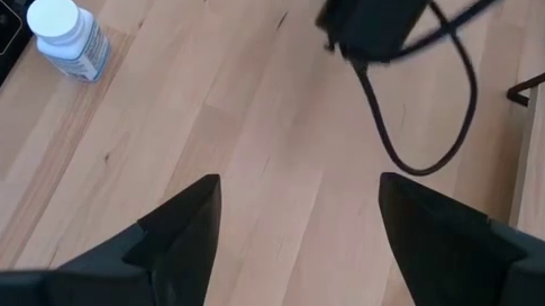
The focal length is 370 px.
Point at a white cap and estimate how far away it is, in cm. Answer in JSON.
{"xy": [52, 16], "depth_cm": 30.0}
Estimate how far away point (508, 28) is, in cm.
45.6
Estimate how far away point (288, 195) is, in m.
0.37
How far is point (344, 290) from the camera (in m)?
0.35
